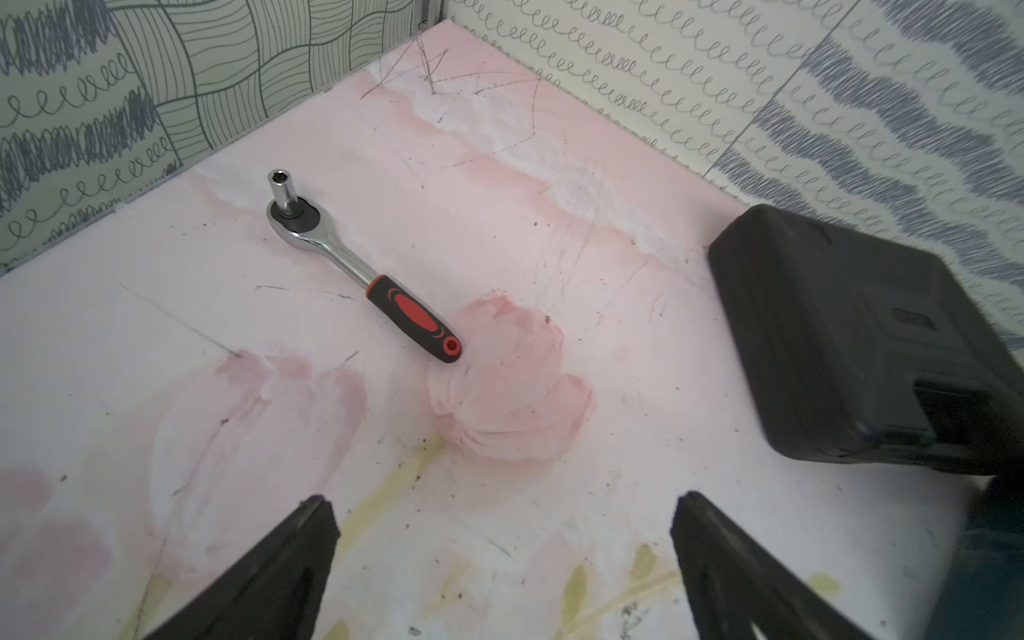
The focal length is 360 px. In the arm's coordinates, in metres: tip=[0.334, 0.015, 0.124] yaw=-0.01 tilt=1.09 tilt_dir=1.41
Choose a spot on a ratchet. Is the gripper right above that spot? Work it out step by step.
Ratchet: pixel (327, 247)
Where the gripper would land: (448, 542)
Gap right in the picture ~ -0.095 m
Gap up in the picture ~ 0.152 m
Picture right, in the arm's axes = (cos(yaw), sin(yaw)) = (cos(-0.01), sin(-0.01)) = (1.000, -0.010)
Picture up, in the arm's axes = (-sin(yaw), cos(yaw)) = (0.010, 1.000)
Move = gap right * picture right + gap up * picture up = -0.095 * (1.000, -0.010) + 0.152 * (0.010, 1.000) = (-0.093, 0.153) m
New position = tip + move = (0.334, 0.015) + (-0.093, 0.153) = (0.241, 0.168) m
Length of the move = sqrt((-0.093)**2 + 0.153**2) = 0.179 m
Lined up (within 0.02 m)? 0.179 >= 0.02, so no
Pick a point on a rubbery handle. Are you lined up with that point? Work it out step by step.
Rubbery handle: pixel (412, 319)
Where the gripper would land: (448, 542)
Gap right in the picture ~ -0.035 m
Gap up in the picture ~ 0.106 m
Picture right, in the arm's axes = (cos(yaw), sin(yaw)) = (cos(-0.01), sin(-0.01)) = (1.000, -0.010)
Picture up, in the arm's axes = (-sin(yaw), cos(yaw)) = (0.010, 1.000)
Move = gap right * picture right + gap up * picture up = -0.035 * (1.000, -0.010) + 0.106 * (0.010, 1.000) = (-0.034, 0.106) m
New position = tip + move = (0.334, 0.015) + (-0.034, 0.106) = (0.300, 0.121) m
Length of the move = sqrt((-0.034)**2 + 0.106**2) = 0.111 m
Lined up (within 0.02 m)? 0.111 >= 0.02, so no
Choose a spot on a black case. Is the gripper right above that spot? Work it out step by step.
Black case: pixel (831, 332)
Where the gripper would land: (448, 542)
Gap right in the picture ~ 0.238 m
Gap up in the picture ~ 0.114 m
Picture right, in the arm's axes = (cos(yaw), sin(yaw)) = (cos(-0.01), sin(-0.01)) = (1.000, -0.010)
Picture up, in the arm's axes = (-sin(yaw), cos(yaw)) = (0.010, 1.000)
Move = gap right * picture right + gap up * picture up = 0.238 * (1.000, -0.010) + 0.114 * (0.010, 1.000) = (0.239, 0.112) m
New position = tip + move = (0.334, 0.015) + (0.239, 0.112) = (0.573, 0.127) m
Length of the move = sqrt(0.239**2 + 0.112**2) = 0.264 m
Lined up (within 0.02 m)? 0.264 >= 0.02, so no
